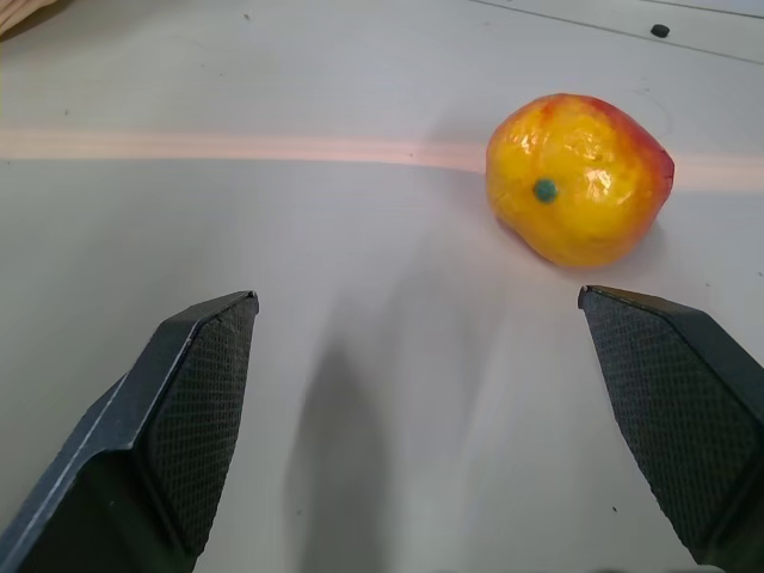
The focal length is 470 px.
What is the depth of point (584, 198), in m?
0.145
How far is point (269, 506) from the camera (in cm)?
10.9
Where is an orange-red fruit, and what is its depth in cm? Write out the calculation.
Position in the image: (579, 178)
Opposite edges: (506, 118), (643, 236)
Span in pixels = √((643 − 506)² + (236 − 118)²) = 181 px
Physical span ≈ 5.9 cm
Distance = focal length × physical span ÷ span in pixels = 470 × 5.9 ÷ 181 = 15.3 cm
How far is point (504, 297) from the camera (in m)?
0.159
